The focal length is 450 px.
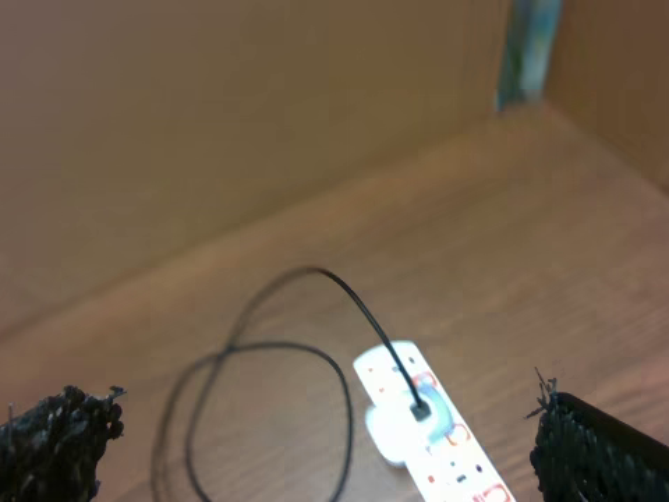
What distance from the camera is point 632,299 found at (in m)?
0.46

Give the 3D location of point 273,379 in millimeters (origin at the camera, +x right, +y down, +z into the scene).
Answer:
(-65, 138, 483)

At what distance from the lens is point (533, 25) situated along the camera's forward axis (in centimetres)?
55.9

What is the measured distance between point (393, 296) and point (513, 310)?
12.7cm

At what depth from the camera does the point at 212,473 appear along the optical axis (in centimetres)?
43.9

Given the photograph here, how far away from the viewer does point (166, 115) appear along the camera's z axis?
457 millimetres

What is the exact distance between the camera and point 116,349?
21.23 inches

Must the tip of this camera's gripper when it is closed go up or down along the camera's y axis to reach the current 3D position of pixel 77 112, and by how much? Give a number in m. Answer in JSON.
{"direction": "up", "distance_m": 0.166}

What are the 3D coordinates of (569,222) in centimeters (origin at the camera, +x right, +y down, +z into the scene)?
(27.2, -3.3, 52.7)

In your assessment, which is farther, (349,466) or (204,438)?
(204,438)

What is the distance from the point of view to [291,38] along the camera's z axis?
0.45 metres

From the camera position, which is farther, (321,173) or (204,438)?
(321,173)

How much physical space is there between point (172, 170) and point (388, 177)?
0.28 metres

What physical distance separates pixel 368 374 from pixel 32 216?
0.39 meters

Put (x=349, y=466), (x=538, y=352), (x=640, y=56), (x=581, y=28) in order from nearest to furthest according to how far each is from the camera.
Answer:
(x=349, y=466)
(x=538, y=352)
(x=640, y=56)
(x=581, y=28)

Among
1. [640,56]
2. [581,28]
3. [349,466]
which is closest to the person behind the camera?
[349,466]

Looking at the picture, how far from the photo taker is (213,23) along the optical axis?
41.3 centimetres

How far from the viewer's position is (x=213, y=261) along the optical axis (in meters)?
0.59

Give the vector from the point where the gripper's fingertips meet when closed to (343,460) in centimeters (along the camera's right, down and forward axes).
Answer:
(1.1, 16.3, 33.0)

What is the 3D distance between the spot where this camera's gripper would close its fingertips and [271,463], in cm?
38.5

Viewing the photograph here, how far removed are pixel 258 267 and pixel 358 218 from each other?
142 mm

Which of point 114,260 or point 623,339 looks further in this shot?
point 114,260

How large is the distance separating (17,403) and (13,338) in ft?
0.32

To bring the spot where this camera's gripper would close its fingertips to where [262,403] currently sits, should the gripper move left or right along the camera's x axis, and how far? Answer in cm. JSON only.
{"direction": "left", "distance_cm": 7.3}

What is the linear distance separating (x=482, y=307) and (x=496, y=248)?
0.258 ft

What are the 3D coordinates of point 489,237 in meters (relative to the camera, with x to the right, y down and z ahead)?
(0.182, -0.016, 0.533)

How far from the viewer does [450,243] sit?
0.54 metres
